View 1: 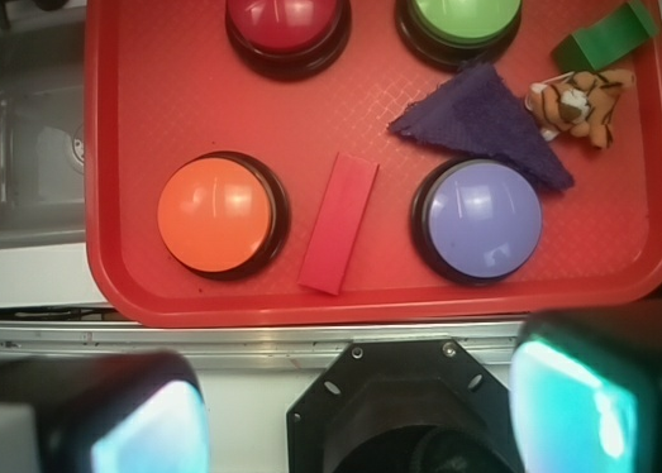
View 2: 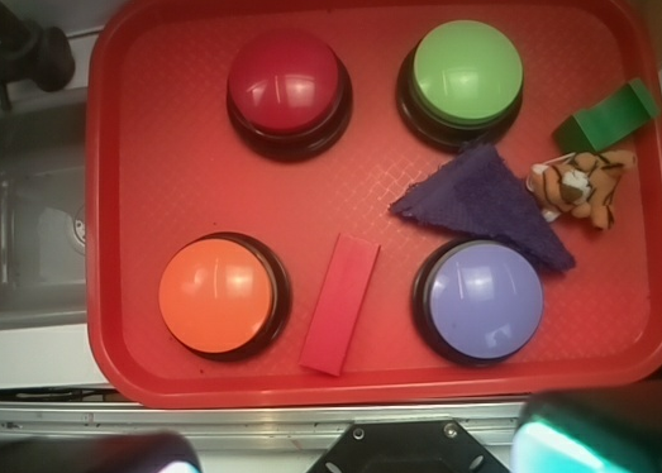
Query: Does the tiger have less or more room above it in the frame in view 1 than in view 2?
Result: less
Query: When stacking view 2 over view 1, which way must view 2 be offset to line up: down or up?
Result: up
